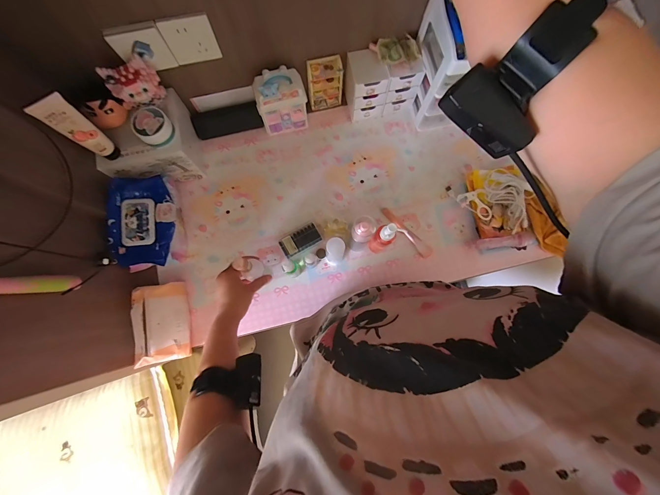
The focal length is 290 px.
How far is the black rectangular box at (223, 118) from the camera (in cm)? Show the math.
Edge pixels: (193, 128), (259, 114)
True size ≈ 16.7 cm
Apparent size = sqrt((259 - 193)^2 + (128 - 114)^2) = 67 px
Depth = focal length * true size / apparent size = 290 * 16.7 / 67 = 72.3 cm
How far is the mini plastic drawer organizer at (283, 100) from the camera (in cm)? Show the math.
Edge pixels: (274, 69), (288, 132)
True size ≈ 15.2 cm
Apparent size = sqrt((288 - 274)^2 + (132 - 69)^2) = 65 px
Depth = focal length * true size / apparent size = 290 * 15.2 / 65 = 67.8 cm
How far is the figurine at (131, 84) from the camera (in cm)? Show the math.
Edge pixels: (132, 55), (158, 102)
True size ≈ 10.2 cm
Apparent size = sqrt((158 - 132)^2 + (102 - 55)^2) = 54 px
Depth = focal length * true size / apparent size = 290 * 10.2 / 54 = 54.8 cm
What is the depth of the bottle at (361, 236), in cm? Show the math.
Edge pixels: (370, 217), (351, 250)
True size ≈ 7.8 cm
Apparent size = sqrt((370 - 351)^2 + (250 - 217)^2) = 38 px
Depth = focal length * true size / apparent size = 290 * 7.8 / 38 = 59.5 cm
